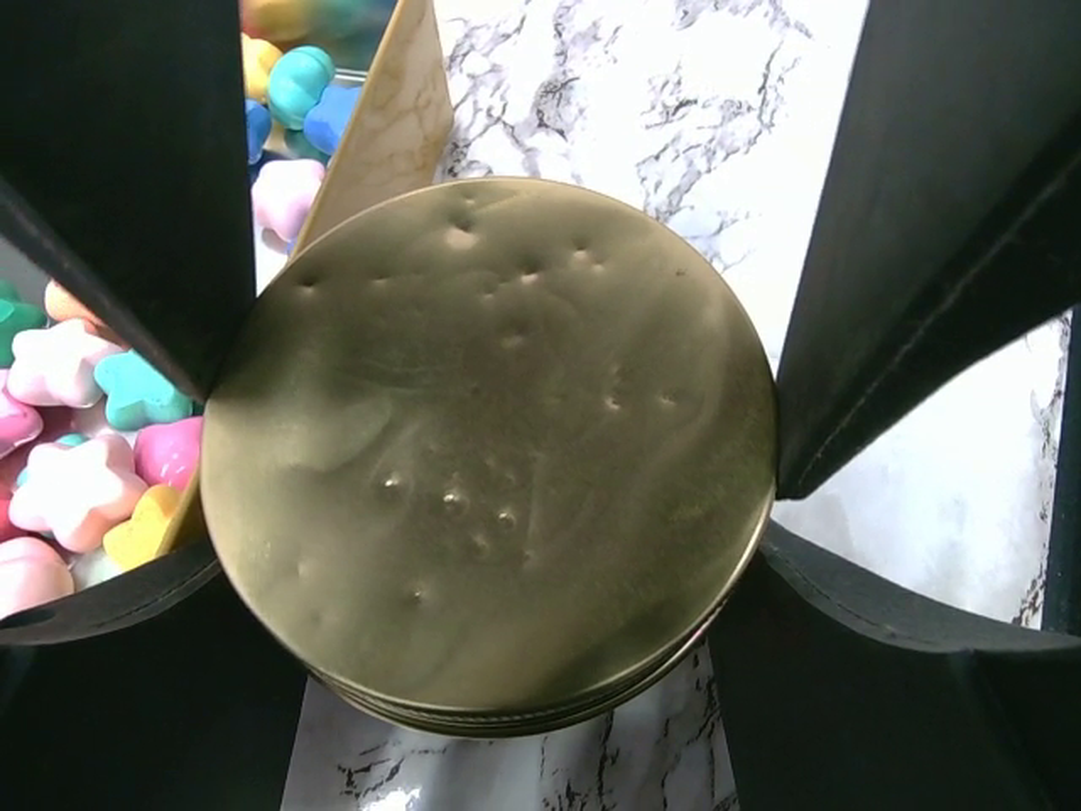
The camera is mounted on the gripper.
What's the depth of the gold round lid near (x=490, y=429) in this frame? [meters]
Approximately 0.09 m.
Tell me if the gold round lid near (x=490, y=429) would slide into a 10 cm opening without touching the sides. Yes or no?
Yes.
